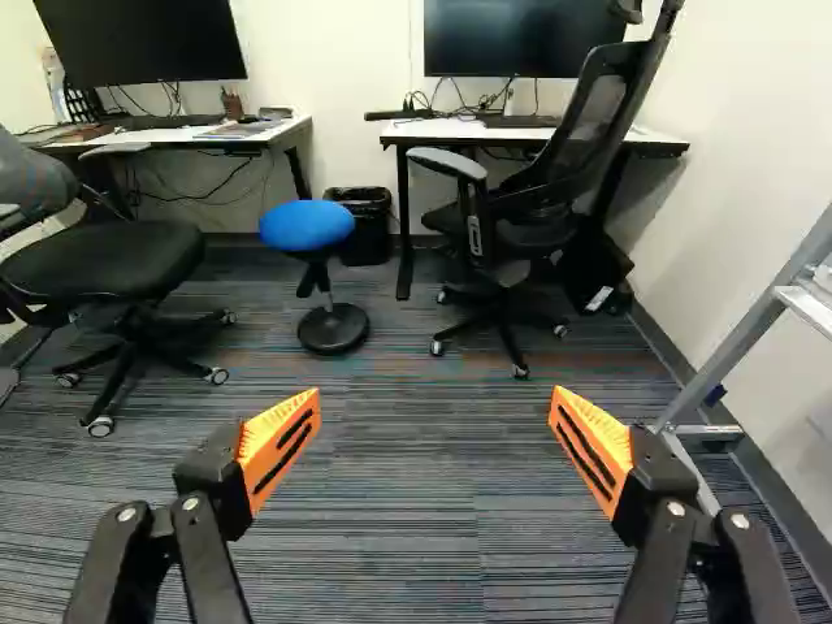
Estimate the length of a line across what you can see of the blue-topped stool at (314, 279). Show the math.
Physical size ≈ 60.8 cm
Endpoints: (303, 201), (325, 354)
Size in pixels = √((325 - 303)² + (354 - 201)²) = 155 px
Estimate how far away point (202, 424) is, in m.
1.11
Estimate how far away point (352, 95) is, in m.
1.56
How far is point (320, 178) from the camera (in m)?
1.84
